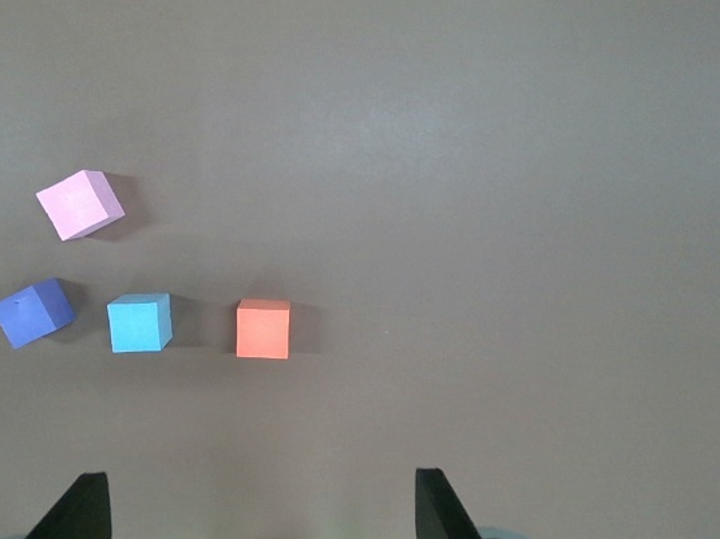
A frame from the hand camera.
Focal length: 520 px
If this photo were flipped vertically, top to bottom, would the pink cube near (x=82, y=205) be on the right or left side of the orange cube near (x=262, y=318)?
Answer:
left
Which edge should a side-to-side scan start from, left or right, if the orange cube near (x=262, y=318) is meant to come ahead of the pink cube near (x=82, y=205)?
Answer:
right
